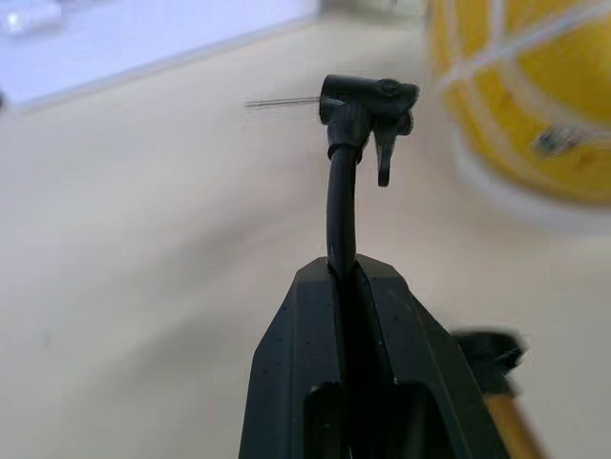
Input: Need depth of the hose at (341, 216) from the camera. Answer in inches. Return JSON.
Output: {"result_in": 3.5}
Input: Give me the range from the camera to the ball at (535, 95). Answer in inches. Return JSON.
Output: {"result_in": 4.7}
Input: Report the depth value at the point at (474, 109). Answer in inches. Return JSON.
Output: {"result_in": 5.7}
